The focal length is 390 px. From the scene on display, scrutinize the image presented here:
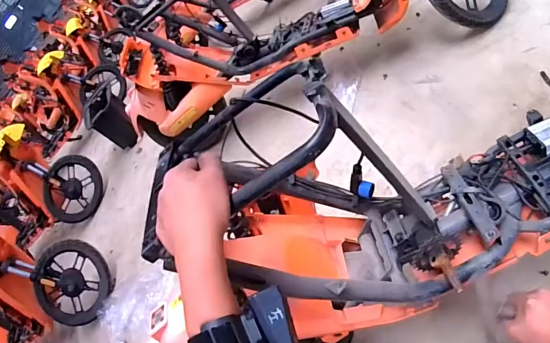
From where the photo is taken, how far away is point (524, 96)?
2.880 feet

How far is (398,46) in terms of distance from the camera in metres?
1.247

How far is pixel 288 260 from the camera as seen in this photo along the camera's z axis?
623 mm

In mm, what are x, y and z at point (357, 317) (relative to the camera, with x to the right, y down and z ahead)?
(129, 233, 587)

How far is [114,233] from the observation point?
1676 millimetres

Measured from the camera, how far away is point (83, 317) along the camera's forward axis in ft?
4.923

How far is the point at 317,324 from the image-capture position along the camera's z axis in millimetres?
586

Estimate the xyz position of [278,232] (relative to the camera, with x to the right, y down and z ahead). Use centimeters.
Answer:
(0.5, 10.8, 69.6)

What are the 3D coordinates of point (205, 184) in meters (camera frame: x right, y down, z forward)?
(-0.068, 0.011, 0.377)

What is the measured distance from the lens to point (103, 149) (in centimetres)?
251.3

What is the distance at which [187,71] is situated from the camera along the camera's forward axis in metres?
1.340

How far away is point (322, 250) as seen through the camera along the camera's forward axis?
679 mm
